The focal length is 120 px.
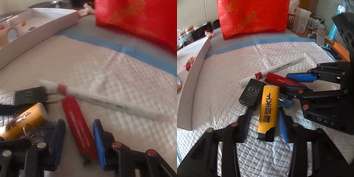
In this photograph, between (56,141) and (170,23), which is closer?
(56,141)

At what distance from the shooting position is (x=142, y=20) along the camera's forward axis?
0.675 ft

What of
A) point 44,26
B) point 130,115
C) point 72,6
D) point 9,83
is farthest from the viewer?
point 72,6

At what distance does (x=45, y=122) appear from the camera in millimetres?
106

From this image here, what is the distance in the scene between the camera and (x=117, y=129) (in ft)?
0.406

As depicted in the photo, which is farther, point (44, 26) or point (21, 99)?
point (44, 26)

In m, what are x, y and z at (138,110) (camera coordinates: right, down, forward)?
(0.064, 0.028, 0.138)

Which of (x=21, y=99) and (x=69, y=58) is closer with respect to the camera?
(x=21, y=99)

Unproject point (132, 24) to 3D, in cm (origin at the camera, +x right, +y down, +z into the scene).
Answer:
(10.1, -14.3, 22.6)

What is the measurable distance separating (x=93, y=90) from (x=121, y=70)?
0.062 m

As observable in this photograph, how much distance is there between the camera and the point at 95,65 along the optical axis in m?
0.188

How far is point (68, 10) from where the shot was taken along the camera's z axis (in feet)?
0.971

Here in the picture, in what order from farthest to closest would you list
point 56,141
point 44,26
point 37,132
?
point 44,26, point 37,132, point 56,141

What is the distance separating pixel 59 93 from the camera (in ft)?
0.494

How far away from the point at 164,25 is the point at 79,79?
0.211 m

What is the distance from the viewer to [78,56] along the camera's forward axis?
0.204 meters

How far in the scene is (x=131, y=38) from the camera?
0.845ft

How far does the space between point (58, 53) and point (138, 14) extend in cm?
18.7

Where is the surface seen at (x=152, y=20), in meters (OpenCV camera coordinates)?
(0.136, -0.141, 0.193)

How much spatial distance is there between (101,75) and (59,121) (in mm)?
94

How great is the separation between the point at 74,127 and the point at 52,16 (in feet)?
1.263

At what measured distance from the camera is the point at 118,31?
277 mm

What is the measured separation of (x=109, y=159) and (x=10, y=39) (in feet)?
0.966
